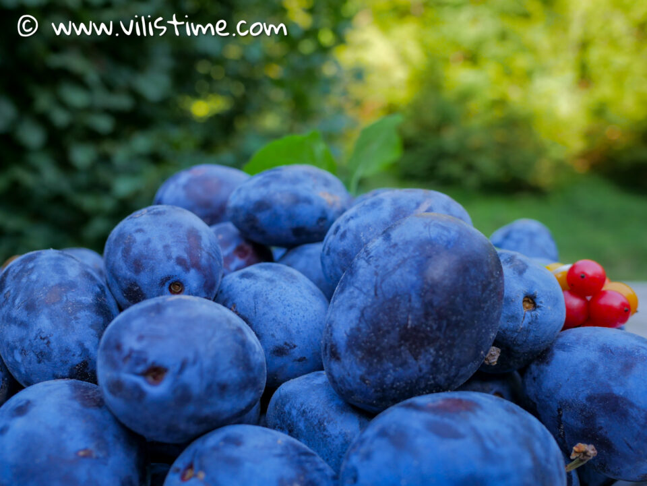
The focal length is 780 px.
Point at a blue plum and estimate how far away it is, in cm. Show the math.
Location: (414, 311)
Endpoints: (345, 398), (476, 230)
Span in the image = sqrt((476 - 345)^2 + (398 - 230)^2) = 213 px
Physical span ≈ 4.4 cm
Depth = focal length * physical span / span in the image = 780 * 4.4 / 213 = 16.1 cm
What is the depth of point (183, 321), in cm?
15.4
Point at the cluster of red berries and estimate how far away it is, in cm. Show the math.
Location: (593, 296)
Endpoints: (546, 266), (628, 317)
Span in the image = sqrt((628 - 546)^2 + (317 - 266)^2) = 97 px
Physical span ≈ 2.6 cm
Depth = focal length * physical span / span in the image = 780 * 2.6 / 97 = 20.9 cm
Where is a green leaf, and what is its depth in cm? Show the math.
Location: (293, 154)
Endpoints: (245, 164), (329, 150)
Span in the image = sqrt((329 - 245)^2 + (164 - 150)^2) = 85 px
Physical span ≈ 3.0 cm
Depth = focal length * physical span / span in the image = 780 * 3.0 / 85 = 27.5 cm
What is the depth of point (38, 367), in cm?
17.3
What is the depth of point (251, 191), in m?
0.220
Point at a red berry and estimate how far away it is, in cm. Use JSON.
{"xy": [575, 310], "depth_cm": 21.0}
